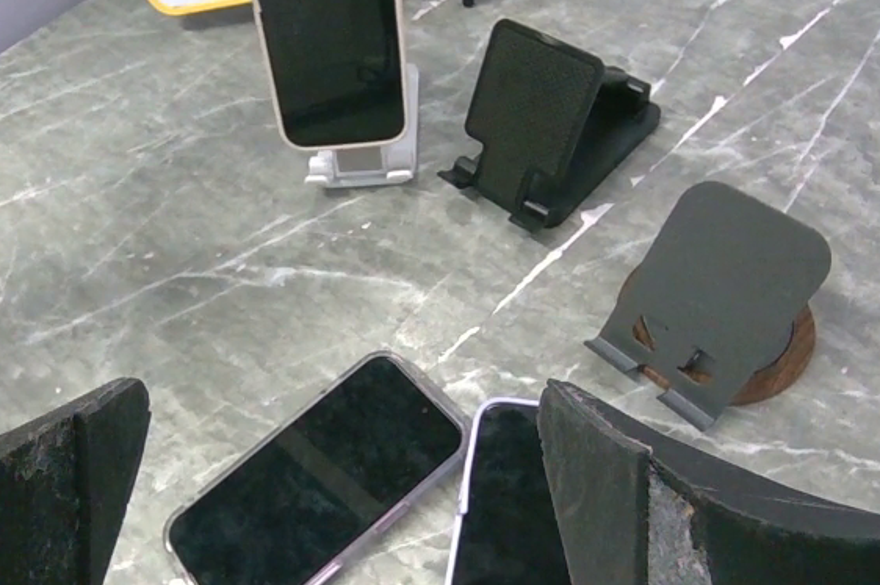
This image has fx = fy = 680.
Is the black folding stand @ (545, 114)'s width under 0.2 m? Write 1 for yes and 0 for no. 1
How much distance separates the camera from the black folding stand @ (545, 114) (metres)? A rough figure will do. The black folding stand @ (545, 114) lies at roughly 0.36 m from the camera.
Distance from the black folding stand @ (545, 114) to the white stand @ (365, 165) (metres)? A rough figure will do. Between the white stand @ (365, 165) and the black folding stand @ (545, 114), the distance is 0.12 m.
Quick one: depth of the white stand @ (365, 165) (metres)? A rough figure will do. The distance from the camera to the white stand @ (365, 165) is 0.43 m.
